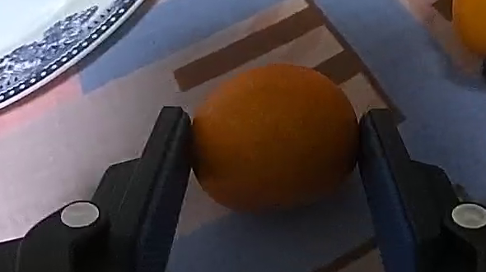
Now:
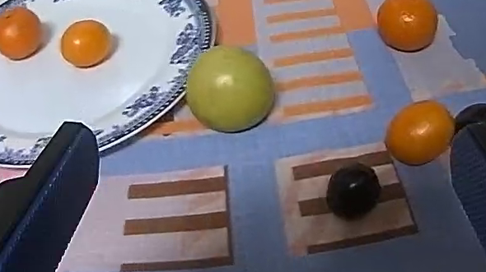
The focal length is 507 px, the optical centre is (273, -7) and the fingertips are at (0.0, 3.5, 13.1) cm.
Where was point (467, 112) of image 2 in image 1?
out of view
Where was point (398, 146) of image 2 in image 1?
out of view
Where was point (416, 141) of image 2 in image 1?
out of view
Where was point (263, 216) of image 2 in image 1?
[400, 39]
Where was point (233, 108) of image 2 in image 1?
out of view
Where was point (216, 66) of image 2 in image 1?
out of view
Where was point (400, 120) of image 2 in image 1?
out of view
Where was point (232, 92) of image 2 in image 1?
out of view
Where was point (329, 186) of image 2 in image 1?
out of view
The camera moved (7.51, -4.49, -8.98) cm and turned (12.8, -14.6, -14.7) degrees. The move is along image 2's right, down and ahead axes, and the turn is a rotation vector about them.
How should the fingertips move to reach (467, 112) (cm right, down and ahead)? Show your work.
Match in image 1: out of view, so can't triangulate
Depth by eye ≈ 24.5 cm
Right of the camera ≈ 10.1 cm
Down from the camera ≈ 6.2 cm
Offset = (right, down, depth) - fingertips = (10.1, 6.2, 24.5) - (0.0, 3.5, 13.1) = (10.1, 2.7, 11.4) cm
Is that point where the fingertips would close? no
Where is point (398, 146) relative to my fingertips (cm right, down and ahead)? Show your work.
Match in image 1: out of view, so can't triangulate
Depth by eye ≈ 24.1 cm
Right of the camera ≈ 6.3 cm
Down from the camera ≈ 7.7 cm
Offset = (right, down, depth) - fingertips = (6.3, 7.7, 24.1) - (0.0, 3.5, 13.1) = (6.3, 4.2, 11.0) cm
Is that point where the fingertips would close? no
